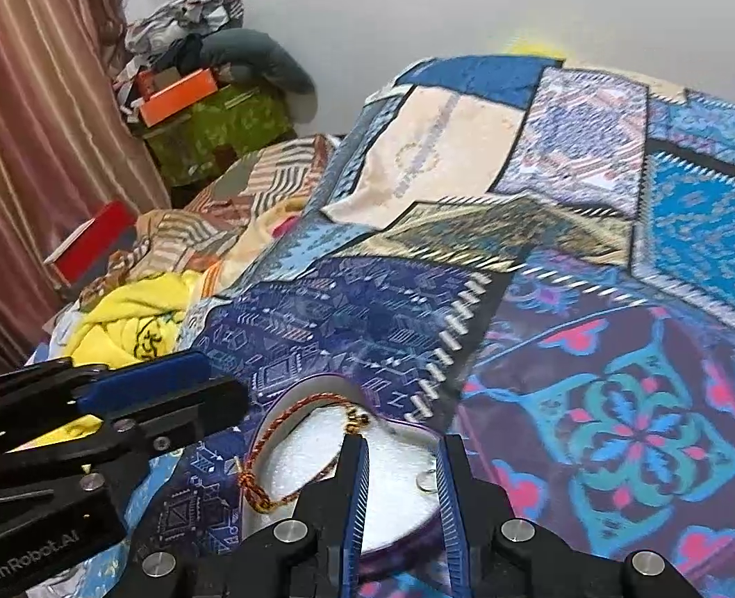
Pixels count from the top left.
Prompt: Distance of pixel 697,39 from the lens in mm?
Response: Close to 777mm.

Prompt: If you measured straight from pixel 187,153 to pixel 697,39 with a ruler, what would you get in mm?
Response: It's about 1757mm.

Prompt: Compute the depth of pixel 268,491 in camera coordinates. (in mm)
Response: Estimated at 186mm.

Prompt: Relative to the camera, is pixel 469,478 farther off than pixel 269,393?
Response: No

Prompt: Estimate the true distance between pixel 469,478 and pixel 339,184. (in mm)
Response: Roughly 473mm in a straight line.

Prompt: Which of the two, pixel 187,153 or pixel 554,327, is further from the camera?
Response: Pixel 187,153.

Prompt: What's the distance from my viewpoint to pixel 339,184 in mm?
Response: Estimated at 524mm.

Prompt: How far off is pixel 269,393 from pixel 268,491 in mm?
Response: Estimated: 73mm.

